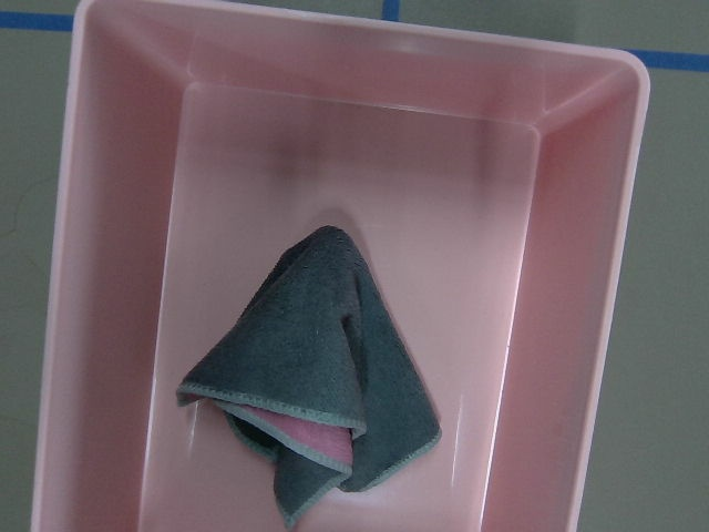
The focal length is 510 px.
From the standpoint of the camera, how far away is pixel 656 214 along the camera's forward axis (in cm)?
31.9

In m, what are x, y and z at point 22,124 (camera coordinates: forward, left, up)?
(0.325, 0.212, 0.089)

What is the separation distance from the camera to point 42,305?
333mm

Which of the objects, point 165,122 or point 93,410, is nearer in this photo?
point 93,410

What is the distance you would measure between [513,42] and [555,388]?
0.544 ft

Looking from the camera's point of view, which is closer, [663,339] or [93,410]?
[93,410]

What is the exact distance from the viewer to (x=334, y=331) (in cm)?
27.6

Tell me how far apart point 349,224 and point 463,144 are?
0.281ft

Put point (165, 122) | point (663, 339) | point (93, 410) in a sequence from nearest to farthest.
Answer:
1. point (93, 410)
2. point (165, 122)
3. point (663, 339)

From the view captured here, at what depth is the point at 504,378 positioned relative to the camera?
32.7 cm

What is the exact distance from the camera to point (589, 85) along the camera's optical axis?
242 mm

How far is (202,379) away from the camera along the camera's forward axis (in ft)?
0.91

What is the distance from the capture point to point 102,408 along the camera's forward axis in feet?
0.90

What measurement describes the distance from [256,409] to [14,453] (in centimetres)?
19.1

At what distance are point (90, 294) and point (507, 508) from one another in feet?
0.85

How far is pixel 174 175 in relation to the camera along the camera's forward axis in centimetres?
32.1

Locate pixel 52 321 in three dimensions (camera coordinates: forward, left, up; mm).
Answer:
(228, 135, -26)
